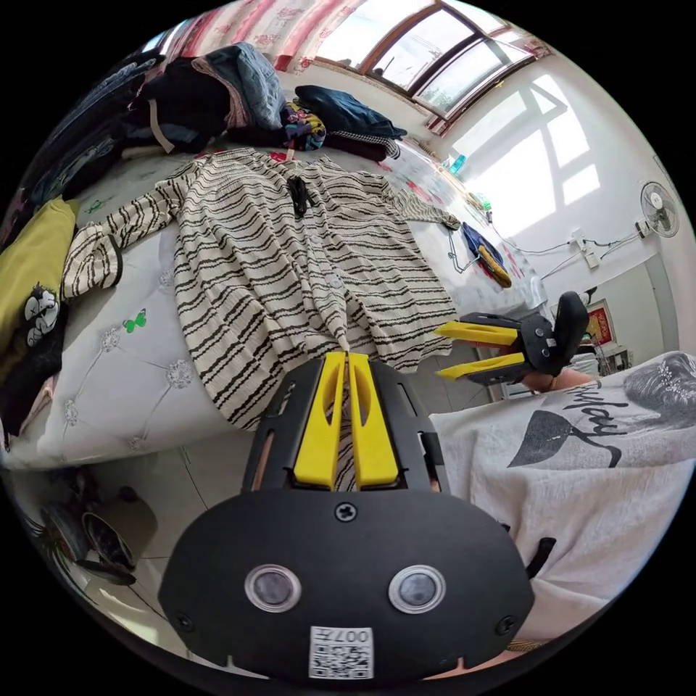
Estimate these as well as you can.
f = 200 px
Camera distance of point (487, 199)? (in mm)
About 1302mm.
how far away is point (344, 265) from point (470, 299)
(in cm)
About 41.9cm.
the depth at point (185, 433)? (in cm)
About 19.8cm.
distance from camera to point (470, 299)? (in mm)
About 538mm.
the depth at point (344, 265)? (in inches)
About 13.4in.
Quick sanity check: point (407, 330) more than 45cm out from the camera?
Nope.
